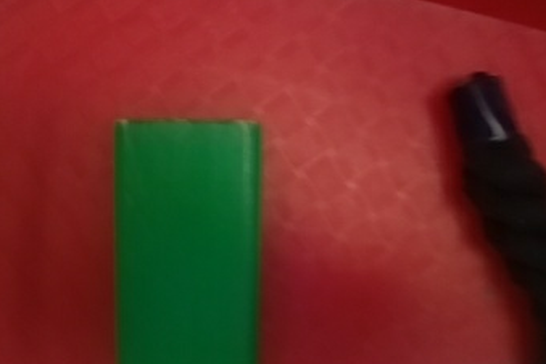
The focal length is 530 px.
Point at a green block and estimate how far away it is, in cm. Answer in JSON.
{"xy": [187, 177], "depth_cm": 12.9}
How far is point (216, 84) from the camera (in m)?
0.142
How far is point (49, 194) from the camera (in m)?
0.144
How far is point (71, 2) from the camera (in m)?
0.142
